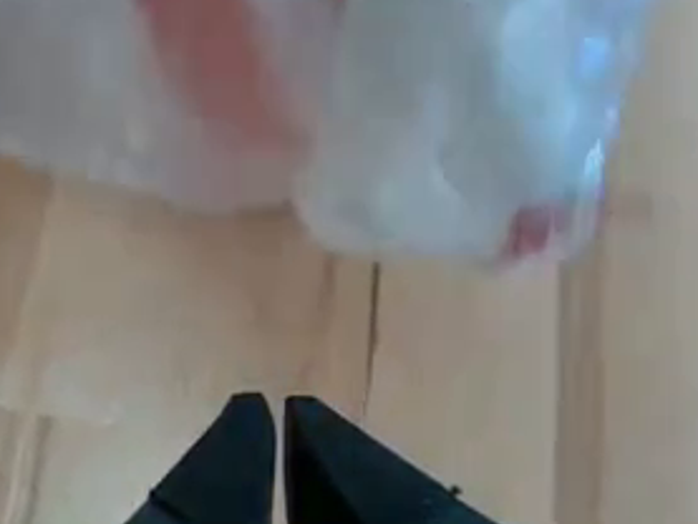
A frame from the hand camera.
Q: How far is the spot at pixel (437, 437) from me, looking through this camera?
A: 19.8 centimeters
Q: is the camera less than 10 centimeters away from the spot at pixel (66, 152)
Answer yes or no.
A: no
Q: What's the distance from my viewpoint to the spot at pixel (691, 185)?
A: 23.6 centimeters
